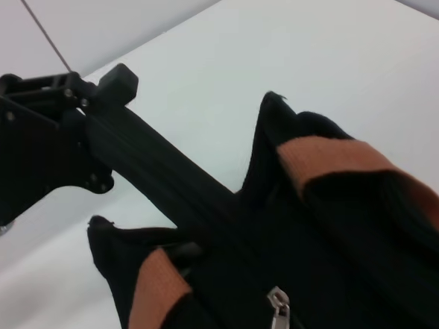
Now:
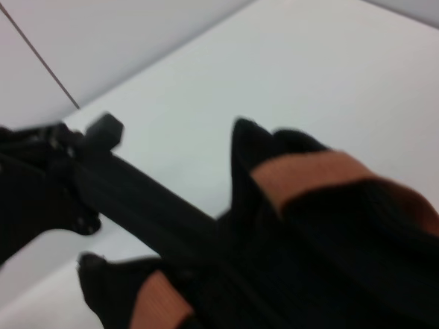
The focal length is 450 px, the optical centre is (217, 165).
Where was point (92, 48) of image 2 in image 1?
[91, 22]
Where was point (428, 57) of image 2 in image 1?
[429, 50]
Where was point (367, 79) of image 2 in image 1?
[367, 68]
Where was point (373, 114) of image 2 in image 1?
[372, 103]
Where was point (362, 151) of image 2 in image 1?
[360, 139]
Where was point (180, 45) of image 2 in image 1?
[181, 23]
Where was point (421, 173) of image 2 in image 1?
[417, 163]
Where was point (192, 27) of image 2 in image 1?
[193, 6]
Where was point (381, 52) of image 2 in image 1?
[383, 42]
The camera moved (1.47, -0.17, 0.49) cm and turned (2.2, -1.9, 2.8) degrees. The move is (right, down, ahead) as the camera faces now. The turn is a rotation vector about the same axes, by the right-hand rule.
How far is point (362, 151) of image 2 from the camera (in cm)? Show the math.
In image 1: (360, 139)
Lens distortion: small
Corrected for the turn = (360, 139) rotated by (-2.2, 1.9, -2.8) degrees = (375, 149)
Parallax in x = 375 - 362 = 13 px
Pixels from centre = 375 - 217 = 158 px
Depth = (focal length × move right - pixels from centre × move ahead) / parallax = (450 × 1.47 - 158 × 0.49) / 13 = (661.5 - 77.42) / 13 = 584.08 / 13 = 44.9 cm
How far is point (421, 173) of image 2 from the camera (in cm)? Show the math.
In image 1: (417, 163)
Lens distortion: small
Corrected for the turn = (417, 163) rotated by (-2.2, 1.9, -2.8) degrees = (435, 170)
Parallax in x = 435 - 421 = 14 px
Pixels from centre = 435 - 217 = 218 px
Depth = (focal length × move right - pixels from centre × move ahead) / parallax = (450 × 1.47 - 218 × 0.49) / 14 = (661.5 - 106.82) / 14 = 554.68 / 14 = 39.6 cm
